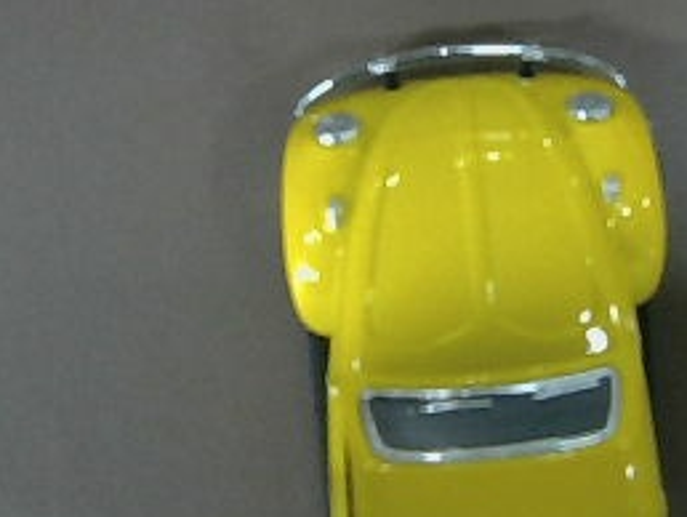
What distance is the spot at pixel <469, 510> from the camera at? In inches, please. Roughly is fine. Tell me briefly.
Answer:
The distance from the camera to the spot at pixel <469, 510> is 6 in.
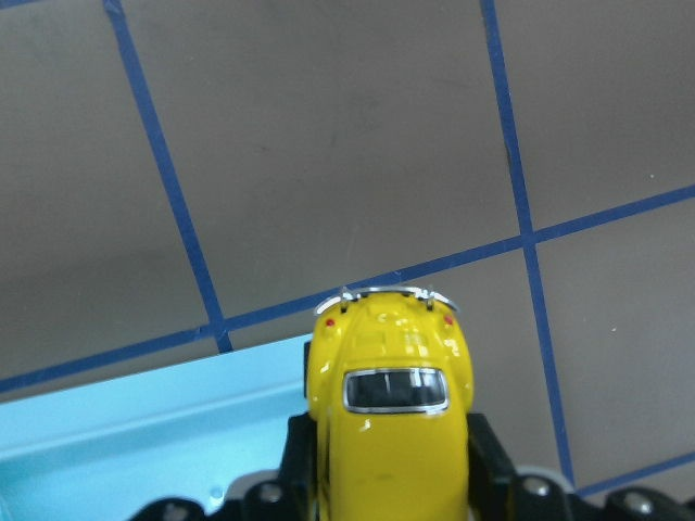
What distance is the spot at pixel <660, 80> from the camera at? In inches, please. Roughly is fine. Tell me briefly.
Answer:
The distance from the camera to the spot at pixel <660, 80> is 14 in.
